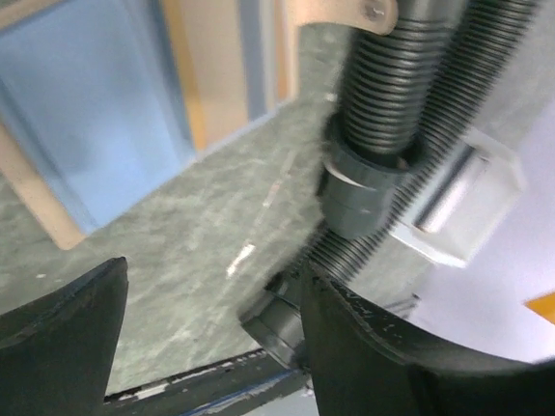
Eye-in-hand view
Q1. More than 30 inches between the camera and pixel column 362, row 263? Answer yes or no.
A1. No

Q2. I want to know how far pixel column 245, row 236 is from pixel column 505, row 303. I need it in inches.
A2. 26.4

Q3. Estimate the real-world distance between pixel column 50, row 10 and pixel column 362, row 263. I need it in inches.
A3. 11.9

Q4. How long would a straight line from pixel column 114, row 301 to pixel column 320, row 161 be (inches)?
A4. 8.9

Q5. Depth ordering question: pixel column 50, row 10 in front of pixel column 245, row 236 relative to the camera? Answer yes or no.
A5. Yes

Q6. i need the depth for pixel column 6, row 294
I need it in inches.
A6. 7.3

